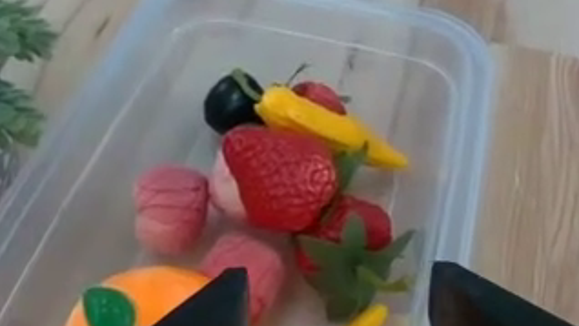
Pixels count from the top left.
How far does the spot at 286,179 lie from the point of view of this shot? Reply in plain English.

Depth: 176mm.

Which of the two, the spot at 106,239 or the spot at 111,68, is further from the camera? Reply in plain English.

The spot at 111,68 is more distant.

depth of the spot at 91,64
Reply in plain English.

267mm or so.

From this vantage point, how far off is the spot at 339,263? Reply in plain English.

Its depth is about 179mm.

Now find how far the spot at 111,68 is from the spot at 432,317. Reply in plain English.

~190mm

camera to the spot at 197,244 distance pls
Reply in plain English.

203mm or so.

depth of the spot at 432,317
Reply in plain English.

That's 106mm.

